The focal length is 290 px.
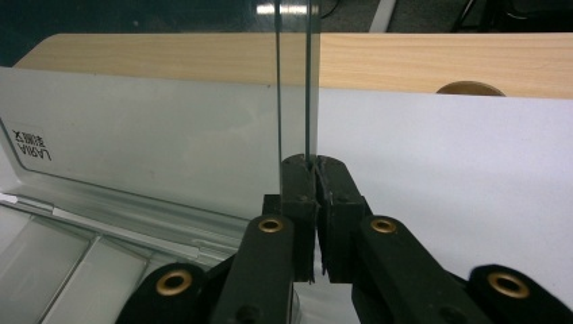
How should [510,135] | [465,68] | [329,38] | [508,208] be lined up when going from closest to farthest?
[508,208]
[510,135]
[465,68]
[329,38]

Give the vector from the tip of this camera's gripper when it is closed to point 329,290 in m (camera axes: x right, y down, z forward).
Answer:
(0.012, 0.057, 0.030)

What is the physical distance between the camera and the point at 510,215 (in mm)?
144

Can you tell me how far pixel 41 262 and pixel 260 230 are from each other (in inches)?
6.56

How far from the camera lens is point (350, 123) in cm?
19.6

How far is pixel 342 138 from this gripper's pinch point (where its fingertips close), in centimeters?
8.6

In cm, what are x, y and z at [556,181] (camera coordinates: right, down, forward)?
(13.6, 1.0, 14.7)

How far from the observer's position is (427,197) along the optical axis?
15.7cm

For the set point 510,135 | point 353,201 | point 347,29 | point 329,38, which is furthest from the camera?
point 347,29

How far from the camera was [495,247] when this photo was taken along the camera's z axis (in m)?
0.137

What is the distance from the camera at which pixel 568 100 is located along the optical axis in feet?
0.551

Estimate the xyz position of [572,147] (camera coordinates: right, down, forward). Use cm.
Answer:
(15.1, -0.7, 15.5)

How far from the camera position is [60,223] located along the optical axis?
0.524 feet

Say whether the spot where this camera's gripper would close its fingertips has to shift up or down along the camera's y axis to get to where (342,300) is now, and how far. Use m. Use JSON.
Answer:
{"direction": "down", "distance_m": 0.060}

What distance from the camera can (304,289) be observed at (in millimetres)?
145

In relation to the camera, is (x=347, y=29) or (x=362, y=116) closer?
(x=362, y=116)

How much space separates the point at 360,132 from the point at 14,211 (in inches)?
8.49

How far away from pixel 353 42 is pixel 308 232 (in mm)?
246

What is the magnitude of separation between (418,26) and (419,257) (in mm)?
1375

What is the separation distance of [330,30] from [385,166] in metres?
1.277

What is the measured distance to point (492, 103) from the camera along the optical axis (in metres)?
0.179

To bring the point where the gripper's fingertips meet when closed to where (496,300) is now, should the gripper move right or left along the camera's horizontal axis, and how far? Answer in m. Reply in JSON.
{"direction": "right", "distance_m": 0.029}

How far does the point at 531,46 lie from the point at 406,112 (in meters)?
0.133

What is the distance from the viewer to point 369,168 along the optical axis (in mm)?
175

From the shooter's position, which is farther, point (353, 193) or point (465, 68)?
point (465, 68)

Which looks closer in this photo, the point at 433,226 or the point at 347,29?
the point at 433,226

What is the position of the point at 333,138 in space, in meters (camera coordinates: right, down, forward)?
(0.031, -0.015, 0.193)
